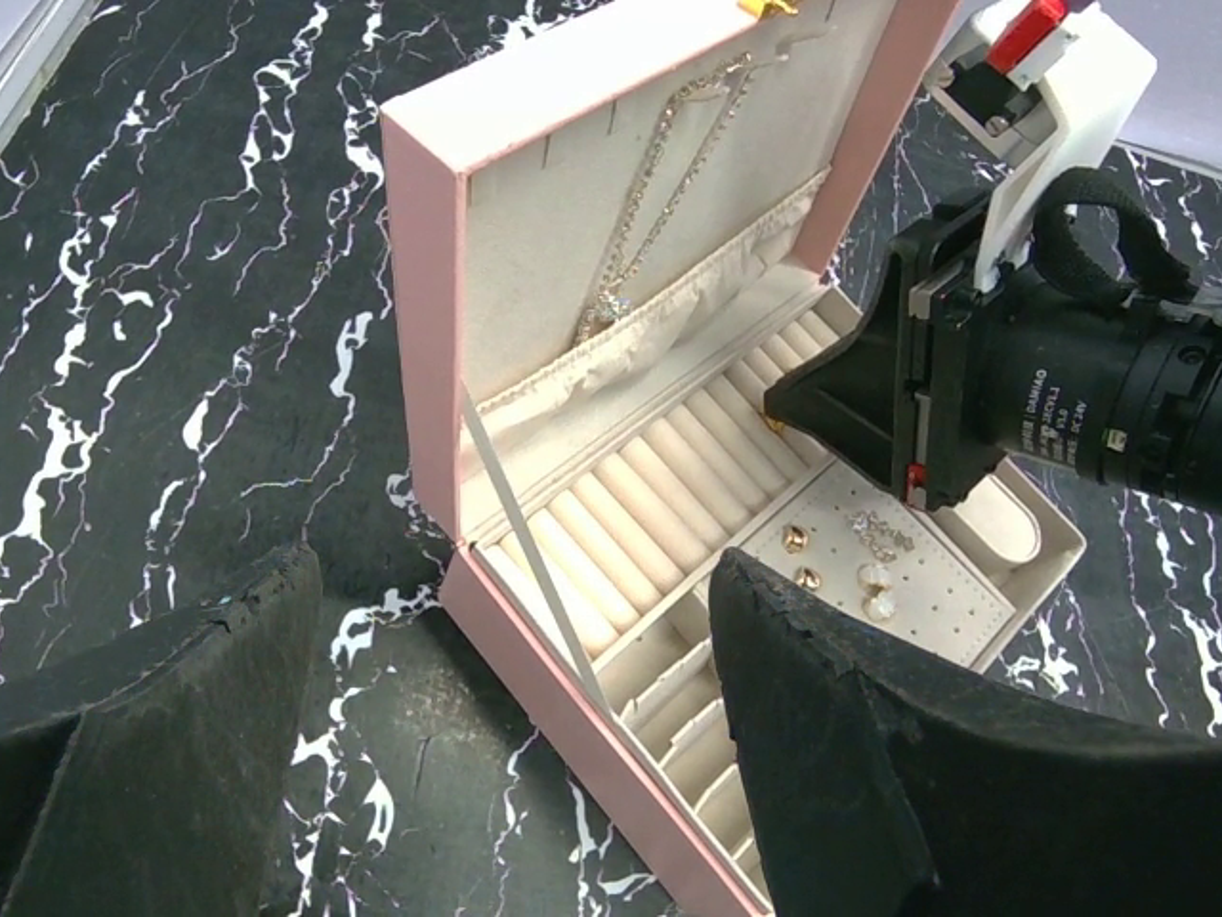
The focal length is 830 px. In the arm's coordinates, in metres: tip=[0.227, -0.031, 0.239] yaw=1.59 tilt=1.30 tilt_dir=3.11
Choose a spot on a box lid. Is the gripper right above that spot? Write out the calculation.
Box lid: at (520, 138)
Spot straight below the gripper: (415, 722)
Error right in the picture ~ -0.001 m
Error up in the picture ~ 0.091 m
Picture right, in the arm's axes = (cos(yaw), sin(yaw)) = (cos(1.59), sin(1.59)) = (-0.019, 1.000)
Picture up, in the arm's axes = (-sin(yaw), cos(yaw)) = (-1.000, -0.019)
Move = error right * picture right + error up * picture up = -0.001 * (-0.019, 1.000) + 0.091 * (-1.000, -0.019) = (-0.091, -0.003) m
Target = tip + move = (0.227, -0.031) + (-0.091, -0.003) = (0.136, -0.034) m
Length of the move = sqrt((-0.091)**2 + (-0.003)**2) = 0.091 m
Lined up (within 0.02 m)? 0.091 >= 0.02, so no
